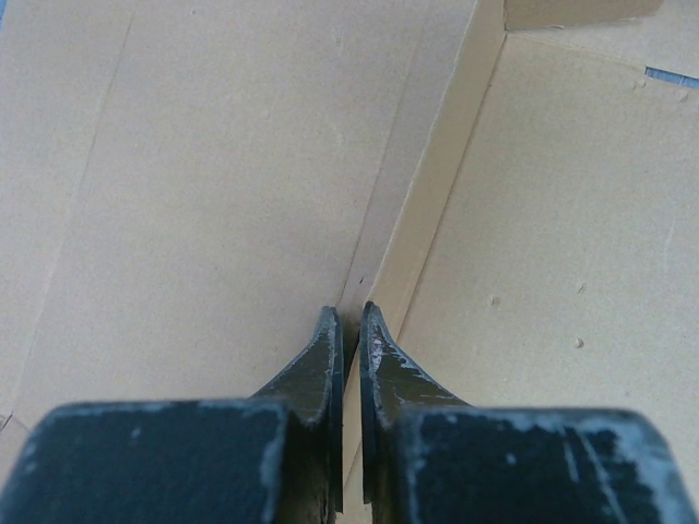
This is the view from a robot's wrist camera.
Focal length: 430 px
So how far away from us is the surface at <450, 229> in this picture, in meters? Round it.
0.19 meters
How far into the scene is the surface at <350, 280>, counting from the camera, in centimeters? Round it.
19 centimeters
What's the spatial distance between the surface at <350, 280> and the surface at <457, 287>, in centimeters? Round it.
5 centimeters
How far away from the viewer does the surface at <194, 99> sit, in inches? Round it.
8 inches
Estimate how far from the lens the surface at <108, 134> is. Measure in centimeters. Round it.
22 centimeters
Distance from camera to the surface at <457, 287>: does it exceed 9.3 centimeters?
yes
